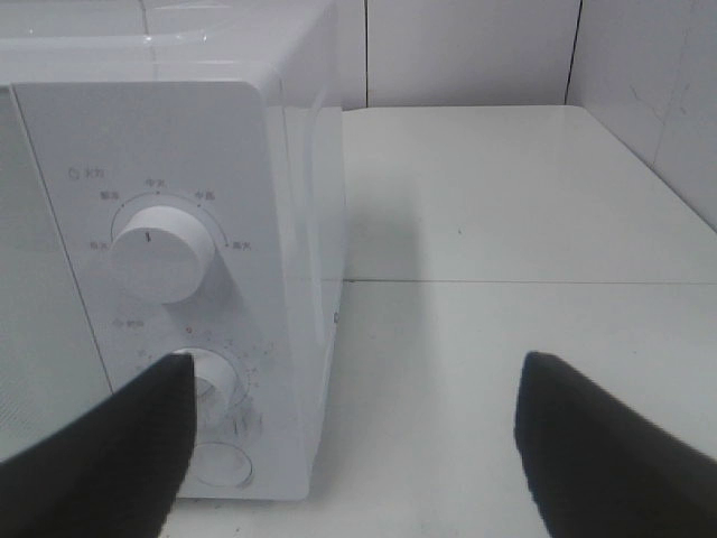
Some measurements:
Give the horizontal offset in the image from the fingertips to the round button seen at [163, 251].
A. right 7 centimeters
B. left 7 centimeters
B
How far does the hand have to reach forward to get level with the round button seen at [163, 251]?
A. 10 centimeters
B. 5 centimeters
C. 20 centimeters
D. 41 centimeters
A
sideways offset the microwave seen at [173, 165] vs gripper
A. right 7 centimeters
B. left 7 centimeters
B
